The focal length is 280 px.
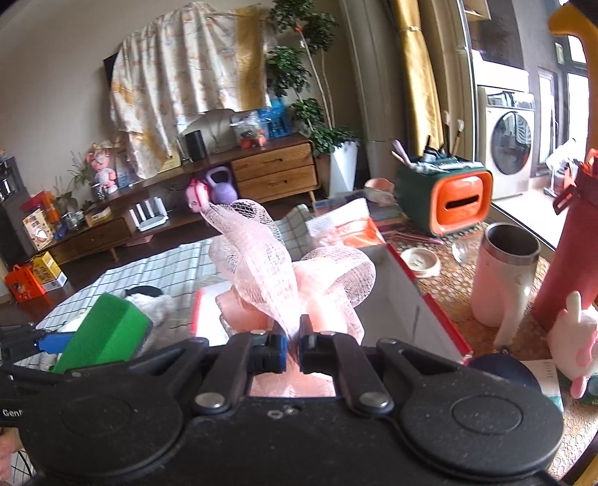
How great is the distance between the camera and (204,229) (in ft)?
6.424

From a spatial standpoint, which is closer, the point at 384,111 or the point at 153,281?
the point at 153,281

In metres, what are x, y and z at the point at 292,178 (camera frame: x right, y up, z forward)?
(-0.010, 0.495, 1.762)

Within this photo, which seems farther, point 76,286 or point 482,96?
point 76,286

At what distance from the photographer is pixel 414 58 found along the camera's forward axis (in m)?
1.176

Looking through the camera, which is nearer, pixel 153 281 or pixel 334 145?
pixel 153 281

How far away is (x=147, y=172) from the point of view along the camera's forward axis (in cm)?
177.1

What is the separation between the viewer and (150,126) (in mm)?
1607

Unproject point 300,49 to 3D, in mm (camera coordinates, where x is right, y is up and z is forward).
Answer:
(41, 1321, 1433)

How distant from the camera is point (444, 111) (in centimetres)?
133.2

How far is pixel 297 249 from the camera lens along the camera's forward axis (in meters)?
0.598

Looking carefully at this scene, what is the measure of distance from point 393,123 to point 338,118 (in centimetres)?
39.6

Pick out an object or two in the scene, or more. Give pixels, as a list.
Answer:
- pink mesh bath pouf (295,277)

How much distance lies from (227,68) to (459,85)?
1476mm

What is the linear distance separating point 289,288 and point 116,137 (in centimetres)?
213.8

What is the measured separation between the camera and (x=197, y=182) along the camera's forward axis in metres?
1.749

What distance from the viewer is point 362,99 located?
1583mm

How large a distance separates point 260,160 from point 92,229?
1.360m
